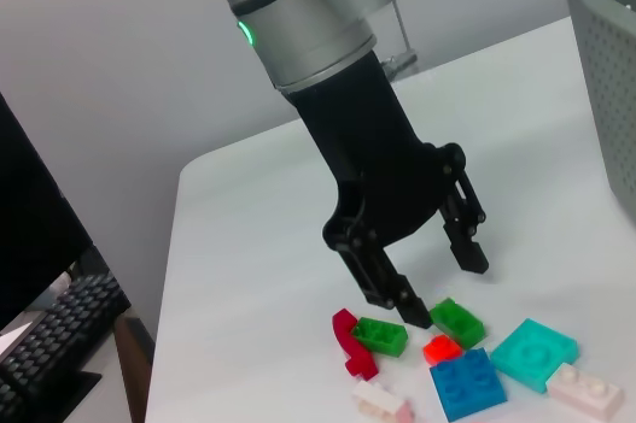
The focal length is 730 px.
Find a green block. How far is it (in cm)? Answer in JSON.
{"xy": [457, 319], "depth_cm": 41.1}
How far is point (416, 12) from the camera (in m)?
0.744
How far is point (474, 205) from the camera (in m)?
0.418
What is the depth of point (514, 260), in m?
0.456
